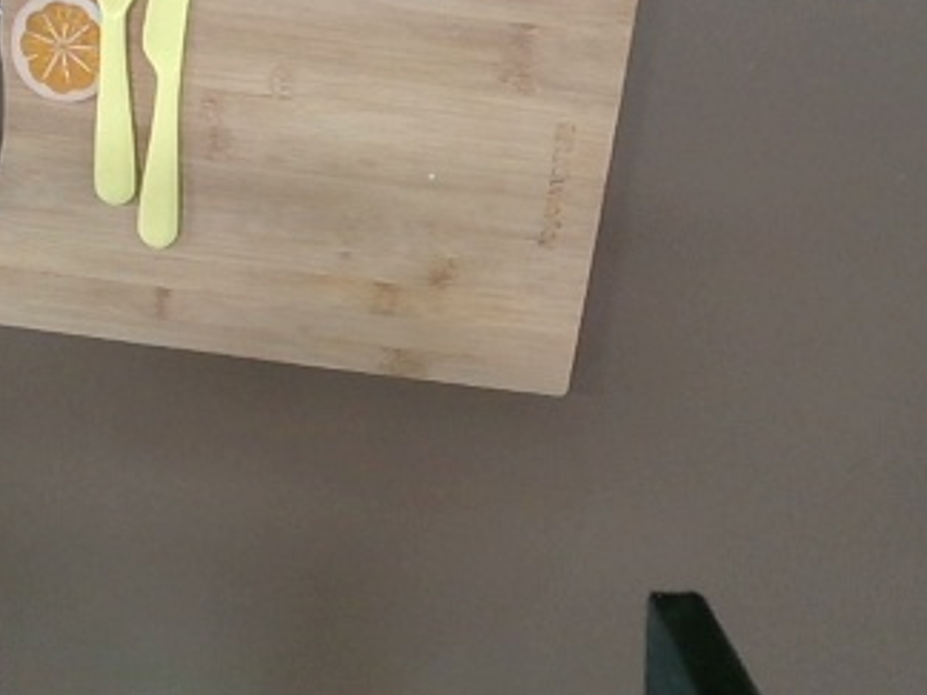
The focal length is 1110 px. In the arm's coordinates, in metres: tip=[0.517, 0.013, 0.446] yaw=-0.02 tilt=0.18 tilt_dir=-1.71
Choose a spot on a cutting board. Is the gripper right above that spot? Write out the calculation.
Cutting board: pixel (324, 144)
Where the gripper would land: (389, 97)
Offset right in the picture ≈ -0.036 m
Offset up in the picture ≈ -0.025 m
Picture right, in the arm's axes = (cos(yaw), sin(yaw)) = (cos(-0.02), sin(-0.02)) = (1.000, -0.020)
Picture up, in the arm's axes = (-sin(yaw), cos(yaw)) = (0.020, 1.000)
Move = offset right · picture right + offset up · picture up = -0.036 · (1.000, -0.020) + (-0.025) · (0.020, 1.000) = (-0.036, -0.024) m
Target = tip + move = (0.517, 0.013) + (-0.036, -0.024) = (0.481, -0.011) m
Distance to move = √((-0.036)² + (-0.024)²) = 0.043 m
Lined up (within 0.02 m)? 0.043 ≥ 0.02, so no
